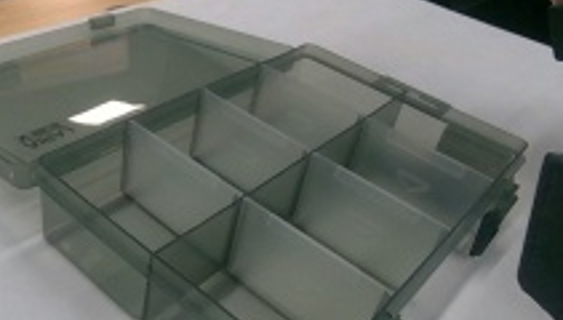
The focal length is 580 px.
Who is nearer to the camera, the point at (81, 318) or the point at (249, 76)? point at (81, 318)
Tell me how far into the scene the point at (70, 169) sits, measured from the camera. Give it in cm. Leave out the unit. 22.6
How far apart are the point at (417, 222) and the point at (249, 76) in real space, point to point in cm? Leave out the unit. 12.0
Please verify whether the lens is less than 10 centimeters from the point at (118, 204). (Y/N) N
